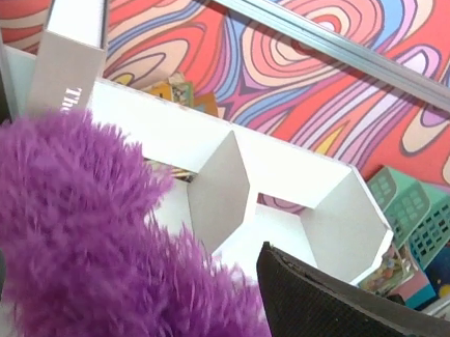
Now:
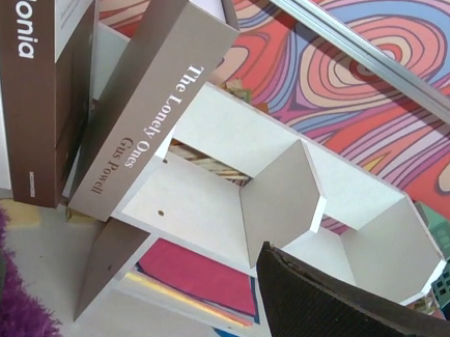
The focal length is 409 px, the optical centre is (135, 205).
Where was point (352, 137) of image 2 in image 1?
[308, 112]
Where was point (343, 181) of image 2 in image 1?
[287, 164]
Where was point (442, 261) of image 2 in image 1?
[388, 232]
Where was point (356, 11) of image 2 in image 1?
out of view
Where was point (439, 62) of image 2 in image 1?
[379, 26]
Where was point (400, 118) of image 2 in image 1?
[352, 86]
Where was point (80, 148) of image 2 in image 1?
hidden
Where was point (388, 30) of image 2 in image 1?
[322, 2]
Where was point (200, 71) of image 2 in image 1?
[79, 92]
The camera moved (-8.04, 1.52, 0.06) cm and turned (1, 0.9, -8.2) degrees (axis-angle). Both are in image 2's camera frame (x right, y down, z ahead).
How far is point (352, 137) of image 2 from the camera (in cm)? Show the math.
In image 1: (308, 112)
Lens distortion: small
Without the rotation = (308, 112) rotated by (-1, -0.9, 8.2) degrees = (311, 145)
Disparity in x = 311 − 352 = -41 px
Pixels from centre = 311 − 135 = 176 px
Depth = (focal length × move right − pixels from centre × move ahead) / disparity = (409 × (-8.04) − 176 × 0.06) / (-41) = (-3288.36 − 10.56) / (-41) = -3298.92 / (-41) = 80.5 cm
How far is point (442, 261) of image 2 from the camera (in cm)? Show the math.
In image 1: (388, 232)
Lens distortion: too large to triangulate
Depth by eye ≈ 47.4 cm
